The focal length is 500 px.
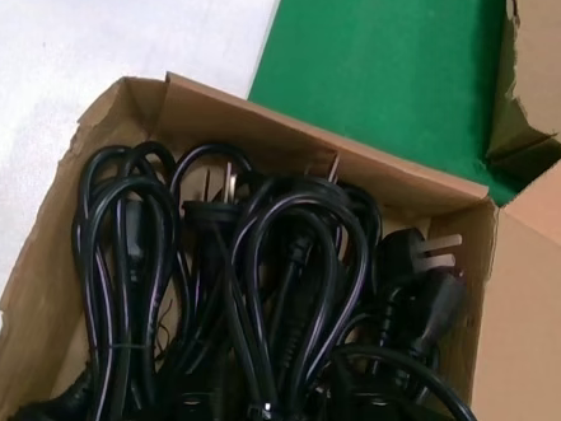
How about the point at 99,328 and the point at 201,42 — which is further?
the point at 201,42

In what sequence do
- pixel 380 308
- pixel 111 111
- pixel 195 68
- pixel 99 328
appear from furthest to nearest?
pixel 195 68
pixel 380 308
pixel 111 111
pixel 99 328

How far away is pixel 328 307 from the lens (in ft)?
0.71

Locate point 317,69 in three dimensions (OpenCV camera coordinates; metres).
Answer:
(0.023, -0.090, 0.316)

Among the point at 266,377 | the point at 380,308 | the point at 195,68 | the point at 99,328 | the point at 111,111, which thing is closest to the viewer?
the point at 266,377

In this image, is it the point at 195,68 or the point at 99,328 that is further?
the point at 195,68

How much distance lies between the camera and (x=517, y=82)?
30.6cm

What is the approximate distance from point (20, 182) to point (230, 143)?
11.2 centimetres

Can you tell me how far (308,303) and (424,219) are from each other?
11.0 cm

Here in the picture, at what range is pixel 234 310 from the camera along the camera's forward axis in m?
0.21

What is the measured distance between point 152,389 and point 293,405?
0.06 metres

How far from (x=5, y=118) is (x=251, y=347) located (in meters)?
0.18

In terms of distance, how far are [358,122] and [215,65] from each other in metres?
0.10

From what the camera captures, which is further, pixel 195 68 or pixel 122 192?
pixel 195 68

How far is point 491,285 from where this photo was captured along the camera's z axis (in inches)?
10.22

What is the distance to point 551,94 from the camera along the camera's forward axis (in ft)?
1.23

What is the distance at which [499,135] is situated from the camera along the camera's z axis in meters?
0.32

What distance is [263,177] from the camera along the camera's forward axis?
25.1 cm

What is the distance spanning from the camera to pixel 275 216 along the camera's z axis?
0.733 feet

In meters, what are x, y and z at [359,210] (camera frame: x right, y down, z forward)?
(0.042, 0.000, 0.274)

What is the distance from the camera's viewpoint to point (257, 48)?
310 millimetres

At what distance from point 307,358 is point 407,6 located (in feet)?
0.86

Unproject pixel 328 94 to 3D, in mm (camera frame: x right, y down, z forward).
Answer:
(30, -73, 315)
